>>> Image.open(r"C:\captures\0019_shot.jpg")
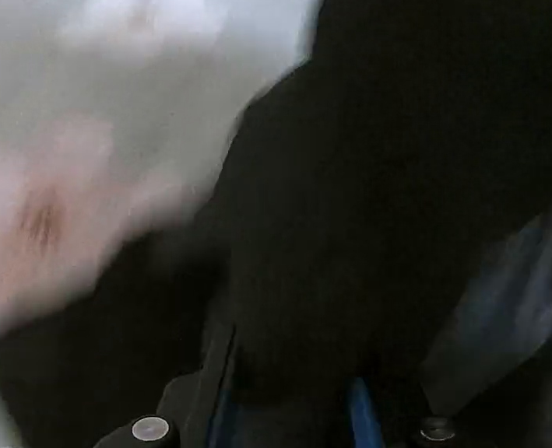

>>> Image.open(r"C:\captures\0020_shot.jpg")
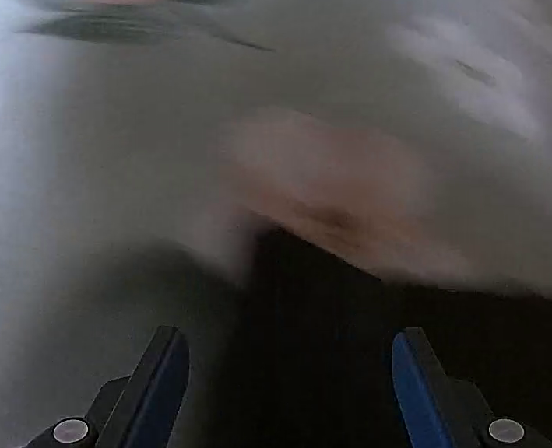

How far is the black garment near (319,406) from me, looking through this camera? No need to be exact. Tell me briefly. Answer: The camera is 0.26 m from the black garment near (319,406).
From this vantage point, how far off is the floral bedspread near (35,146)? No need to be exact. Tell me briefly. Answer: Roughly 0.28 m from the viewpoint.
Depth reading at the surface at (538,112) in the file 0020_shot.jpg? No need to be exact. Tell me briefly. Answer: Roughly 0.52 m.
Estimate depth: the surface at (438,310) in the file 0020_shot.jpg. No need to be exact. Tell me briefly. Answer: Maybe 0.32 m.
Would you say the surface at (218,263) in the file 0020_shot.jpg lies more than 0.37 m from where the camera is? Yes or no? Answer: no
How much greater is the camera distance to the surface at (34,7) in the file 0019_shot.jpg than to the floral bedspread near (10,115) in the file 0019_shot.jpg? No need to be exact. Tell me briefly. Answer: About 0.12 m.
